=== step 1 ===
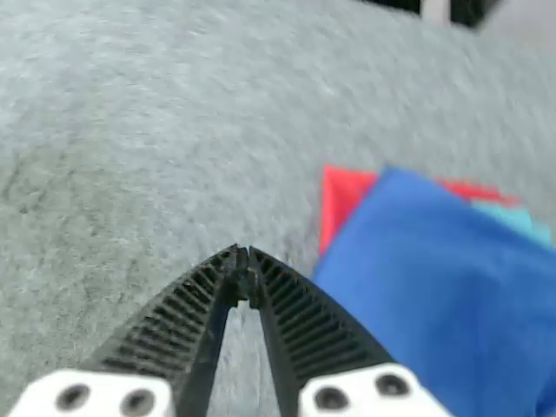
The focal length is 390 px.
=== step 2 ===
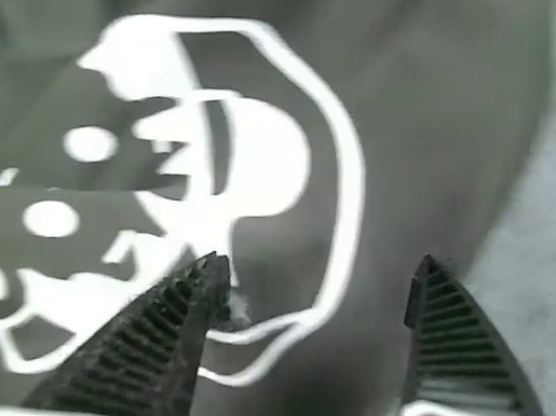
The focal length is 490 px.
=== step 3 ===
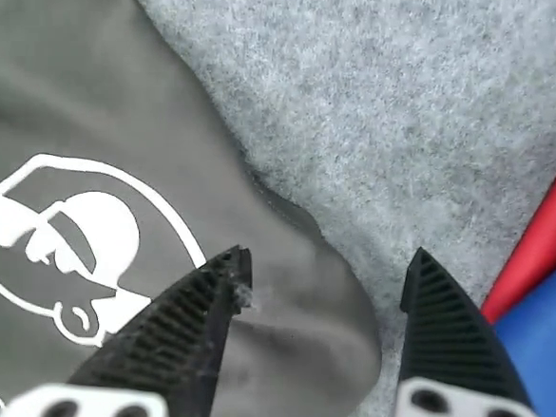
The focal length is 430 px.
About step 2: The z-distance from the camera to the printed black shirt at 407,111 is 6 inches.
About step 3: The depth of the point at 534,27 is 6 inches.
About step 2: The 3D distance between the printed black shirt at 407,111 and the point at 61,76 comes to 4 inches.
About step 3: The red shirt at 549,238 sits 7 inches from the camera.
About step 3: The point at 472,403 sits 3 inches from the camera.
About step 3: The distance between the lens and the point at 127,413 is 3 inches.
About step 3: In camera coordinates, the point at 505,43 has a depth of 6 inches.
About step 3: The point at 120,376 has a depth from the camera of 3 inches.
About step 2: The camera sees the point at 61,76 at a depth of 6 inches.
